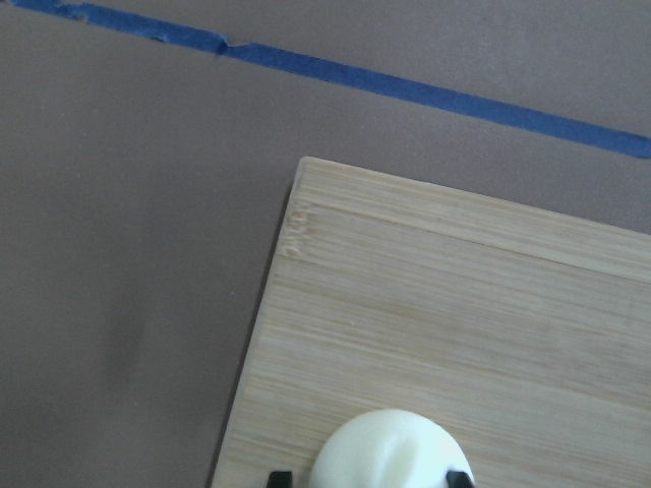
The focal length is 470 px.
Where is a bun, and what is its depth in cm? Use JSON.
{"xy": [393, 452], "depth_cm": 15.3}
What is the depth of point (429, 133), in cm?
20.7
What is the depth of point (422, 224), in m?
0.18
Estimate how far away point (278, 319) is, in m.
0.18
